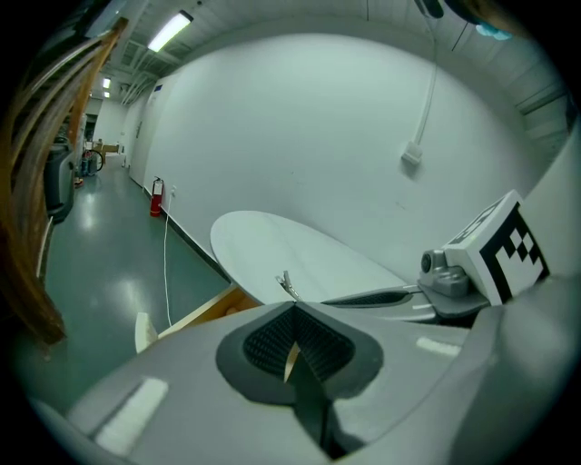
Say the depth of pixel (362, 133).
553mm
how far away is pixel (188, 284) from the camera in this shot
852mm
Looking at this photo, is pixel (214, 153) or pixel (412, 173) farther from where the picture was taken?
pixel (214, 153)
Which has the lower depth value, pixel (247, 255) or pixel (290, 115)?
pixel (247, 255)
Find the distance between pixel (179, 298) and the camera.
731mm
